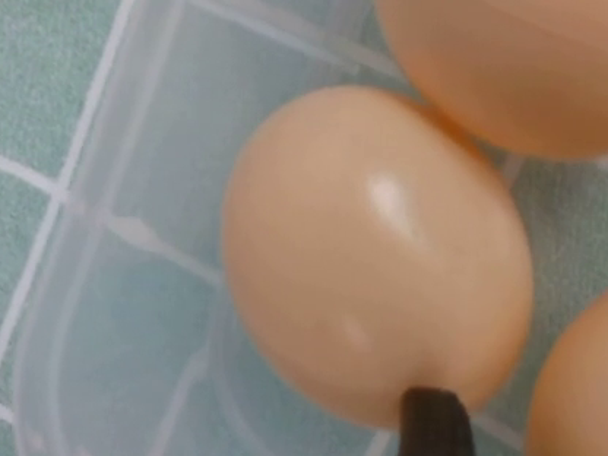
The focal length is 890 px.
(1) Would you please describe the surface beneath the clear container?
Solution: Speckled green with white lines
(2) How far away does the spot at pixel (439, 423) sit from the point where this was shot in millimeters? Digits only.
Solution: 104
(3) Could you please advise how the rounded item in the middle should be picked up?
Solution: Gently, with a light grip
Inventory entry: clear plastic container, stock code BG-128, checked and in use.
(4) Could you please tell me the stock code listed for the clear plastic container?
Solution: BG-128
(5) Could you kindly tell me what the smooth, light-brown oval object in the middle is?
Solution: An egg
